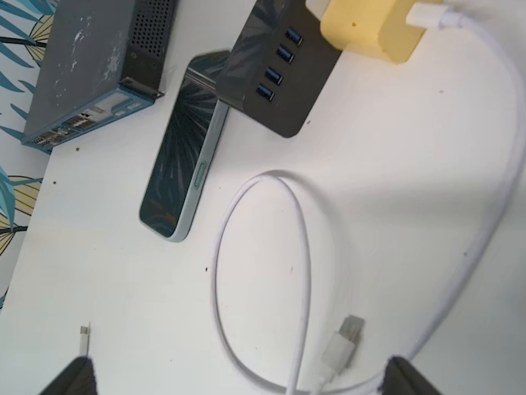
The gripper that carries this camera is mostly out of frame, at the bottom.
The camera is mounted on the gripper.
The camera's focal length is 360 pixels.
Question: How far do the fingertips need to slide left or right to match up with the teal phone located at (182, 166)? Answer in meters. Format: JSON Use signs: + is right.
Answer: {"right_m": -0.046}

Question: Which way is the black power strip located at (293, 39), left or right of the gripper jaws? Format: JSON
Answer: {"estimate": "right"}

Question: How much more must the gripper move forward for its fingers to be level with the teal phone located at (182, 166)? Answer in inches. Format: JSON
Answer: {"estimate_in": 7.7}

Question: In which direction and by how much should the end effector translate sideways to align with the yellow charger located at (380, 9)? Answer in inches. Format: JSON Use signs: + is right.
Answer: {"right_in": 2.5}

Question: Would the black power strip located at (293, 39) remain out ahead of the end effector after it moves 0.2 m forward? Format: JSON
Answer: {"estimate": false}

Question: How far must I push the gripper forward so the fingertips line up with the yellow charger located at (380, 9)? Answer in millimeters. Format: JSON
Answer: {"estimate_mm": 114}

